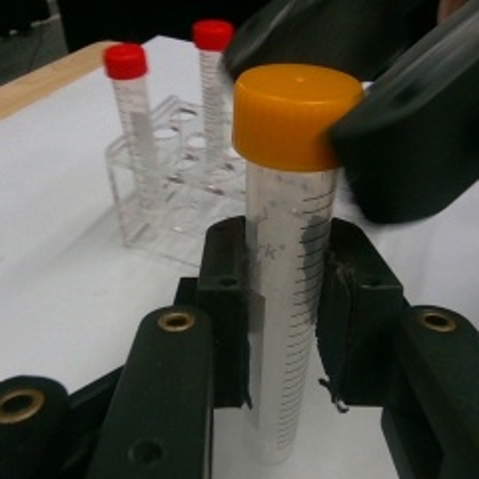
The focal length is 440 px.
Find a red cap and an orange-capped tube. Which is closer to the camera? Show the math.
Red cap: at (126, 66), depth ≈ 20.6 cm
Orange-capped tube: at (294, 116), depth ≈ 6.1 cm
Compare the depths: 6.1 < 20.6
Closer to the camera: orange-capped tube
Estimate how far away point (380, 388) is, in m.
0.08
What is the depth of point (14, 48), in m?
2.12
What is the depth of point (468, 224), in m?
0.32
